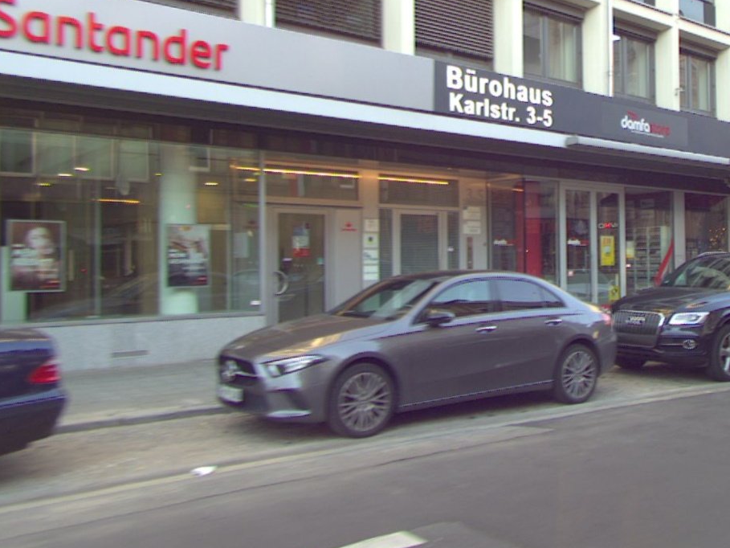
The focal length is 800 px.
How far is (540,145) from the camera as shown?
1450 centimetres

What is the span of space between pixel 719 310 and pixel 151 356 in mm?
7535

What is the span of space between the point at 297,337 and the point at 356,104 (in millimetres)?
5265

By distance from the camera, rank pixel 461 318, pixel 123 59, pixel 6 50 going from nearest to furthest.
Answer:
1. pixel 461 318
2. pixel 6 50
3. pixel 123 59

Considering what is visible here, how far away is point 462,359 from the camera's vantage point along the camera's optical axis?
774 centimetres

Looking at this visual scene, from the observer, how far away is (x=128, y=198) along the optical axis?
56.4 feet

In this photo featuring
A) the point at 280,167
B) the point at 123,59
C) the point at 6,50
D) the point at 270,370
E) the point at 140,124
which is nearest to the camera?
the point at 270,370

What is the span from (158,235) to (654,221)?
11.8m

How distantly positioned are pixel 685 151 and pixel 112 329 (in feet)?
37.1

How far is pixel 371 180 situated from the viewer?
14490 mm

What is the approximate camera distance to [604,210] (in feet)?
64.5

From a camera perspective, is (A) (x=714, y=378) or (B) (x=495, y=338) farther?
(A) (x=714, y=378)

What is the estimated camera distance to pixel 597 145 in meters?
14.6

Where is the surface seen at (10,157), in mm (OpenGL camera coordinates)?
(-6103, 1968, -15022)

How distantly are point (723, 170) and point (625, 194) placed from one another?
12.4 ft

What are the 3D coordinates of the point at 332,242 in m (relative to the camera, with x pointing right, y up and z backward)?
(-0.52, 0.53, -14.06)

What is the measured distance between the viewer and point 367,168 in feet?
47.3

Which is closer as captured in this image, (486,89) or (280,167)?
(486,89)

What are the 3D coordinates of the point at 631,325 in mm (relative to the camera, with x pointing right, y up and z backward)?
(3516, -664, -10170)

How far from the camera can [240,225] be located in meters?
12.2

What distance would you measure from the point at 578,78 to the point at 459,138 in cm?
436

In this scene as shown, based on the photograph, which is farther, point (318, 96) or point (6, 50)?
point (318, 96)

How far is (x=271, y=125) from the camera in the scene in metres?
12.2
